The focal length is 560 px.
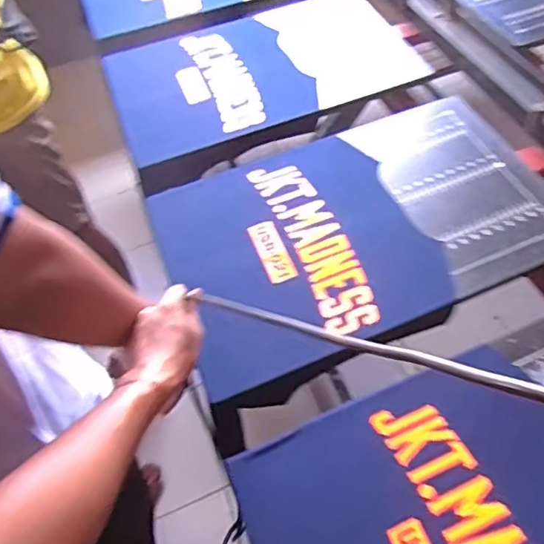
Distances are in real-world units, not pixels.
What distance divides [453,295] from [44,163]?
1080 millimetres

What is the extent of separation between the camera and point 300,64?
3.871ft

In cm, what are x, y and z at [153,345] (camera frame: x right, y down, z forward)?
(-12.2, 7.6, 62.9)

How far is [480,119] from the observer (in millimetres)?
999

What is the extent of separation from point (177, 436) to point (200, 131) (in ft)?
3.514

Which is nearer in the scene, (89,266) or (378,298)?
(89,266)

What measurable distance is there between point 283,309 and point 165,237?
0.865 feet

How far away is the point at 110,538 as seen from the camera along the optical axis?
1.157 metres

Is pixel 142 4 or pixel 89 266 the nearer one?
pixel 89 266

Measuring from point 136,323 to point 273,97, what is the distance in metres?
0.649

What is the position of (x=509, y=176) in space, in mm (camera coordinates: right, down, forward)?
(397, -160, 891)

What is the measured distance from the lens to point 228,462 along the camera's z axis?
0.713 meters

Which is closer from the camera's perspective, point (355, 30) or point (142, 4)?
point (355, 30)

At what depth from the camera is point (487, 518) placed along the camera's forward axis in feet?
1.972

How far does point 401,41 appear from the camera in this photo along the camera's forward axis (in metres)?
1.238

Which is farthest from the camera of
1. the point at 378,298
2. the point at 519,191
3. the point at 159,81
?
the point at 159,81

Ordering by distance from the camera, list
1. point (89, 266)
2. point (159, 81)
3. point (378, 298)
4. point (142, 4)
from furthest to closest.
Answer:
point (142, 4) > point (159, 81) > point (378, 298) > point (89, 266)

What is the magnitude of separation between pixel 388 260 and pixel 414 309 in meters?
0.096

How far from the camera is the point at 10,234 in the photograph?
0.448m

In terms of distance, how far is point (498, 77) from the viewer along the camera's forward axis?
991mm

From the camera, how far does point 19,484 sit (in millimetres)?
433

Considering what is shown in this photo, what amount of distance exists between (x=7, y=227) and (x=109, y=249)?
3.991 ft

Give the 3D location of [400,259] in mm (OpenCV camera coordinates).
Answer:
(194, -20, 829)
